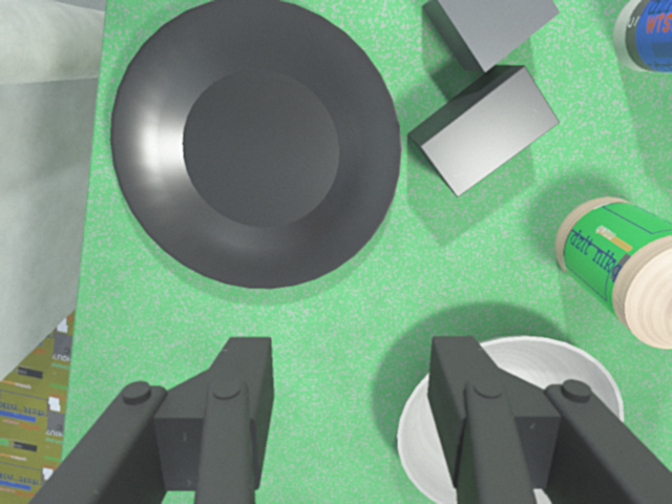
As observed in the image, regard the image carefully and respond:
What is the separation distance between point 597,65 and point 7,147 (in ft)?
2.40

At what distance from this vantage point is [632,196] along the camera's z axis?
0.38 meters

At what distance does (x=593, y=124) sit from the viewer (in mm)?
358

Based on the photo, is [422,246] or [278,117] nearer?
[278,117]

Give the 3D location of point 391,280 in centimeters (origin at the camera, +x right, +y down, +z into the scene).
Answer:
(4.4, 2.3, 40.1)

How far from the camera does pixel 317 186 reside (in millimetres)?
369

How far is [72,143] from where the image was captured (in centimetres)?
89.1

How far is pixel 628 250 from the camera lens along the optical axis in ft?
1.01

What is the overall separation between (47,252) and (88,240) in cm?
60.8

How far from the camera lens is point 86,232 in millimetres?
384

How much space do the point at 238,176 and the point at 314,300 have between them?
0.12 meters

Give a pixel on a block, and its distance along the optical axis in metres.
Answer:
(484, 126), 0.303 metres

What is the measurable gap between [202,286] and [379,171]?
168 mm

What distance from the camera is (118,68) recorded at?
34.2 cm

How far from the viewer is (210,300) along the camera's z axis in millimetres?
406

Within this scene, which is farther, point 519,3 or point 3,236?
point 3,236

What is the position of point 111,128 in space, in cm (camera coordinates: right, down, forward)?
(-14.9, -8.2, 33.4)

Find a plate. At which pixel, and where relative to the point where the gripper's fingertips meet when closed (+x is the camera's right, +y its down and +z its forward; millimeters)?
(255, 143), offset (-60, -102, 248)

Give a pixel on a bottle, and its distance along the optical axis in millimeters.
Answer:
(622,264), 306 millimeters

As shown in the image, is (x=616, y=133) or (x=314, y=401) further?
(x=314, y=401)
